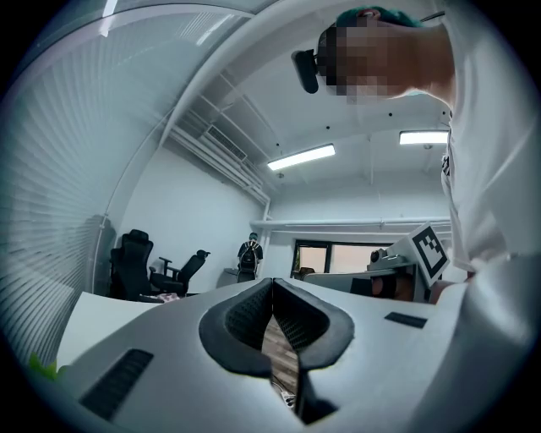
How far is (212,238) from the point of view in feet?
8.640

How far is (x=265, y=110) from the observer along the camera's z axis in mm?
1844

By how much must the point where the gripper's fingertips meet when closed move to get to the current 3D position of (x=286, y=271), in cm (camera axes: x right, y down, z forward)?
(41.2, 141.3, 302.4)

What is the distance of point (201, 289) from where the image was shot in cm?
231.0

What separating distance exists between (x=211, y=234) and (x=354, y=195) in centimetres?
335.8

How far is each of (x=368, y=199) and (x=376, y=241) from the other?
38.52 inches

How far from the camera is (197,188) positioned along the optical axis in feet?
7.834

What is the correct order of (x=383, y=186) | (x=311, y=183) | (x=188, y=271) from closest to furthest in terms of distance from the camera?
(x=188, y=271) < (x=383, y=186) < (x=311, y=183)

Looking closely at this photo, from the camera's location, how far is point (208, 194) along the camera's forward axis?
2592 mm

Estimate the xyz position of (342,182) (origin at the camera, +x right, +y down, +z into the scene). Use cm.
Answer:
(179.8, -83.7, 288.3)

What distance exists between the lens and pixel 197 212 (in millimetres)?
2385

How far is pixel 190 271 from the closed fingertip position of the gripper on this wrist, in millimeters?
2318

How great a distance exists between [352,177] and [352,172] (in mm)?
165

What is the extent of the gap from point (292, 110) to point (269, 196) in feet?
8.032

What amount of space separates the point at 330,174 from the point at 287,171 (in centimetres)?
109.5

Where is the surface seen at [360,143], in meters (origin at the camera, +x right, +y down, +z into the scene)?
(1.681, -1.359, 1.907)

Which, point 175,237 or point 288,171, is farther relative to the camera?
point 288,171

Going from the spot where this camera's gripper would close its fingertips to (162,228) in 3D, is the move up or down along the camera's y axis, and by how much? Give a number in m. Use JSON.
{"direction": "down", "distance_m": 0.177}

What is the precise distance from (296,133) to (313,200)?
1664mm

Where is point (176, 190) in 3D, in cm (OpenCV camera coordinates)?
(-176.7, -46.7, 203.8)

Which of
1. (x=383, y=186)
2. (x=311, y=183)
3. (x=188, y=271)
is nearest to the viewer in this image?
(x=188, y=271)

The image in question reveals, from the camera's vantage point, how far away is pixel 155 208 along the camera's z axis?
172.5 cm

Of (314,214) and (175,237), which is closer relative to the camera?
(175,237)

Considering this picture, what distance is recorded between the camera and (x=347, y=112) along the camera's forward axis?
59.80 inches

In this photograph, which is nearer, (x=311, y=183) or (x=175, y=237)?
(x=175, y=237)

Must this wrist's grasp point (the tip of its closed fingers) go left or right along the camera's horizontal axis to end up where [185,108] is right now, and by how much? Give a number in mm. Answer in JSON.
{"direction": "left", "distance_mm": 1310}

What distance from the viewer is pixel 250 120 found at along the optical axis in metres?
2.076
